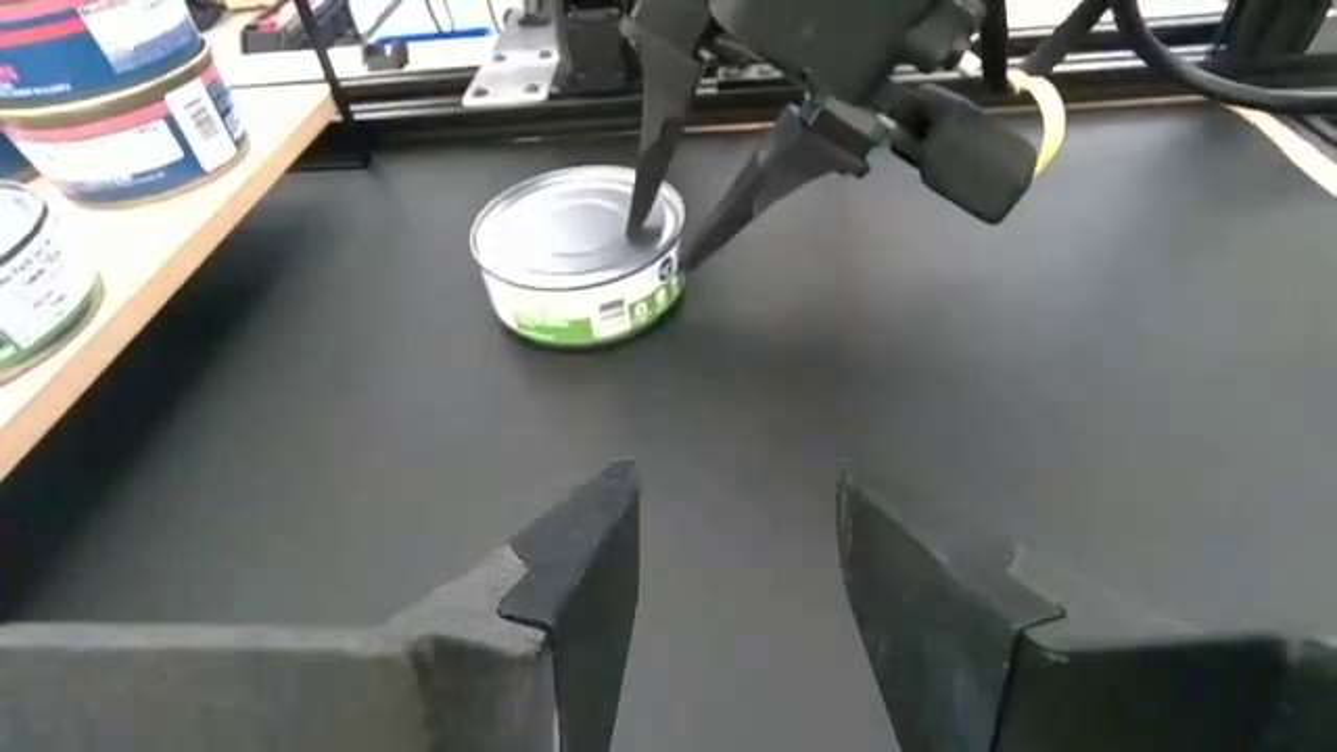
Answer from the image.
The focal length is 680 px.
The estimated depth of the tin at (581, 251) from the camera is 26 cm.
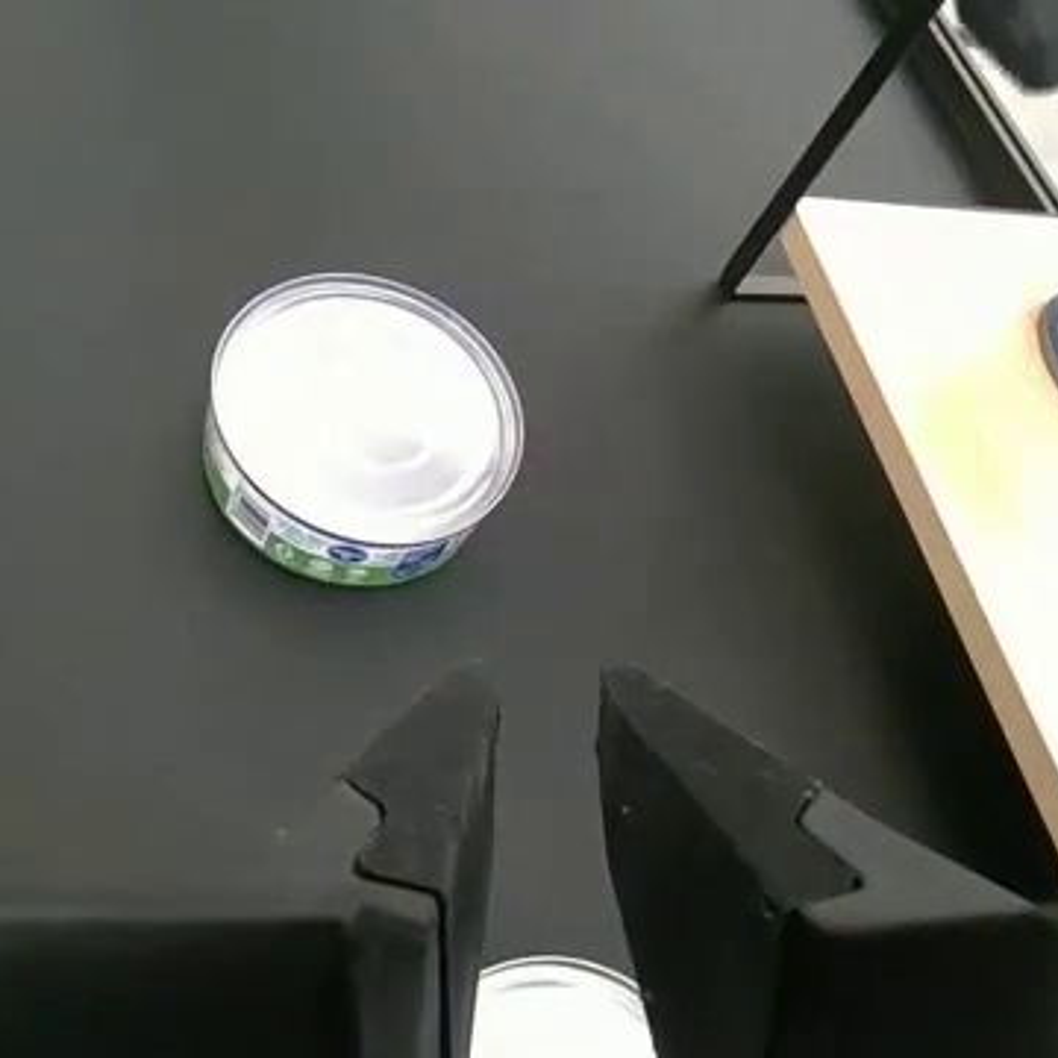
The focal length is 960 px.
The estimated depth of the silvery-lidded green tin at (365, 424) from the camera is 25 cm.
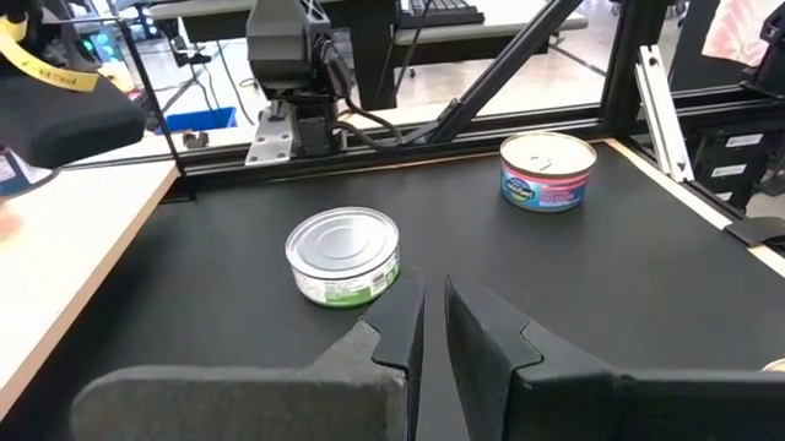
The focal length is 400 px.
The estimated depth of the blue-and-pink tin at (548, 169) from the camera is 35 cm.
